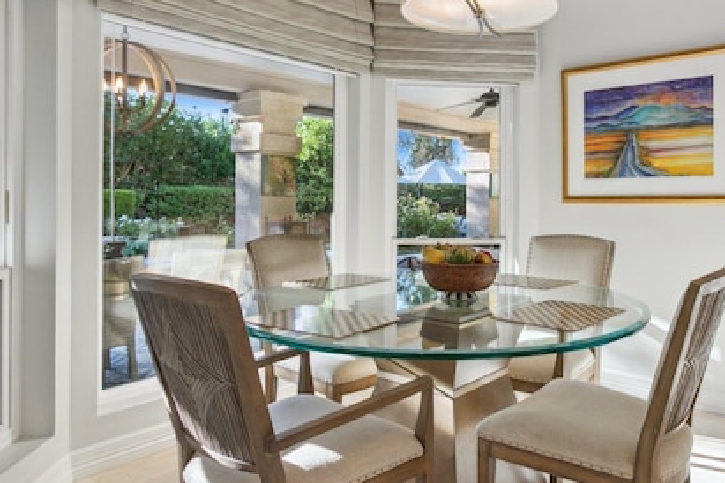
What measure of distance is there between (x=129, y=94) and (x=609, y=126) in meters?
2.58

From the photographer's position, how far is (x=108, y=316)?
2815 millimetres

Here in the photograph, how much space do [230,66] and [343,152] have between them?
863mm

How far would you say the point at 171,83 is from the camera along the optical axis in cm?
295

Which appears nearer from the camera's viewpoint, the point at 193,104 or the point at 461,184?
the point at 193,104

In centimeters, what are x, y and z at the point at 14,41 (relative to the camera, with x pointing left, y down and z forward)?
(133, -79, 238)

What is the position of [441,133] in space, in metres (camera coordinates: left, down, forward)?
(-0.53, -0.72, 3.74)

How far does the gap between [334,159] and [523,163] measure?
3.98 feet

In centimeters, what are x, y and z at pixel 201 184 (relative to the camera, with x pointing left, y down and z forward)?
(81, -30, 308)

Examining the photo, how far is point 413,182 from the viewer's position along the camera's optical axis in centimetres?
373

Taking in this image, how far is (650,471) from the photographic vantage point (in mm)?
1460

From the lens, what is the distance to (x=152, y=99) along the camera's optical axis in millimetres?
2886

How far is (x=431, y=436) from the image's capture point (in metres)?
1.65

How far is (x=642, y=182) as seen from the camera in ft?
10.3

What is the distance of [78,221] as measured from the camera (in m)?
2.56

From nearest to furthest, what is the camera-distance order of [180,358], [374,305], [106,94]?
[180,358], [374,305], [106,94]

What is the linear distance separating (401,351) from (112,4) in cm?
196

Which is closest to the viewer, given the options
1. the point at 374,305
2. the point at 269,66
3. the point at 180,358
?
the point at 180,358

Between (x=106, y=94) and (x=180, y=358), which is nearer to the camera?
(x=180, y=358)

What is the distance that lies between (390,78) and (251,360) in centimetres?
264

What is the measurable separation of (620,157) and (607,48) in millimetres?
665

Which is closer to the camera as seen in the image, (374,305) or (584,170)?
(374,305)

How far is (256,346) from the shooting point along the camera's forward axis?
3.49 m
